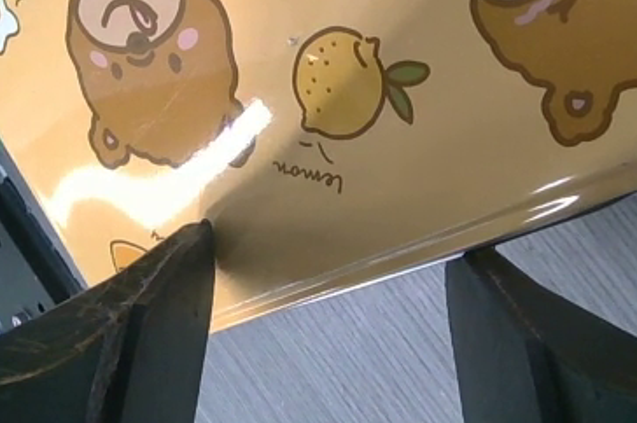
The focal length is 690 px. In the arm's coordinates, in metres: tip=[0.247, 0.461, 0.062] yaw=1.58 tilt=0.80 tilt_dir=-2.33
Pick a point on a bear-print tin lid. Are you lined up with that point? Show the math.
Bear-print tin lid: at (422, 0)
Where the gripper would land if it went straight down: (329, 244)
Offset right in the picture ≈ 0.028 m
Offset up in the picture ≈ 0.056 m
Picture right, in the arm's axes = (cos(yaw), sin(yaw)) = (cos(1.58), sin(1.58)) = (-0.009, 1.000)
Picture up, in the arm's axes = (-sin(yaw), cos(yaw)) = (-1.000, -0.009)
Move = offset right * picture right + offset up * picture up = 0.028 * (-0.009, 1.000) + 0.056 * (-1.000, -0.009) = (-0.056, 0.027) m
Goal = tip + move = (0.247, 0.461) + (-0.056, 0.027) = (0.191, 0.488) m
Distance to move = sqrt((-0.056)^2 + 0.027^2) = 0.062 m
Lined up (within 0.02 m)? 0.062 >= 0.02, so no
